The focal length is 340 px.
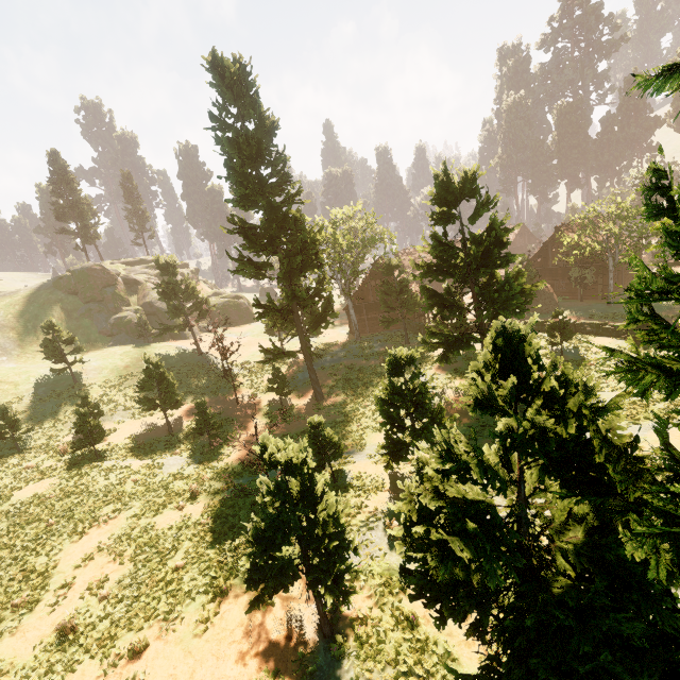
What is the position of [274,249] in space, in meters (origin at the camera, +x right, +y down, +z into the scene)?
(-4.41, -6.13, 22.95)

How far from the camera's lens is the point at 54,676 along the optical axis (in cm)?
1005

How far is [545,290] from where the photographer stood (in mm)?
35594

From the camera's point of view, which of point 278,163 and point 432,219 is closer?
point 432,219

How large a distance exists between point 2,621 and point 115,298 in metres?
39.4

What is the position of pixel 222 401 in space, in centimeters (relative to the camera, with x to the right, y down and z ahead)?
(-1064, 554, 3081)

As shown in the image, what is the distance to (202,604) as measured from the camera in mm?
11336

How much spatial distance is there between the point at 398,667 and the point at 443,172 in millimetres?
19996

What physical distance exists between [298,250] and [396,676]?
2148 centimetres

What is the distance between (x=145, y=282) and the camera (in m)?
50.6

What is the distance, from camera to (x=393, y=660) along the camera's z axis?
28.6 feet

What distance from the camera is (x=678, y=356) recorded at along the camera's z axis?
344 cm

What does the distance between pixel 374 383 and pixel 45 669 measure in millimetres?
22537

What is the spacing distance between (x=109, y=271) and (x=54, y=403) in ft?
69.6

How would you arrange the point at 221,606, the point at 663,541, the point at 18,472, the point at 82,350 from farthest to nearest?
1. the point at 82,350
2. the point at 18,472
3. the point at 221,606
4. the point at 663,541

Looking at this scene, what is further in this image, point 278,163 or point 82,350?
point 82,350

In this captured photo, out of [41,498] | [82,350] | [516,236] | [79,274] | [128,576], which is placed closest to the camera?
[128,576]

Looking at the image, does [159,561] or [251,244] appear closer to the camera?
[159,561]

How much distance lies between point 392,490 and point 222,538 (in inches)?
292

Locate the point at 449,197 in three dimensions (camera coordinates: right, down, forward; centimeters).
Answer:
(604, -785, 1867)

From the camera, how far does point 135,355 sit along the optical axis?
3759 cm

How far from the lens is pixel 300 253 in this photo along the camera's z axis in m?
22.7

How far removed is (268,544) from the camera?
8117 mm
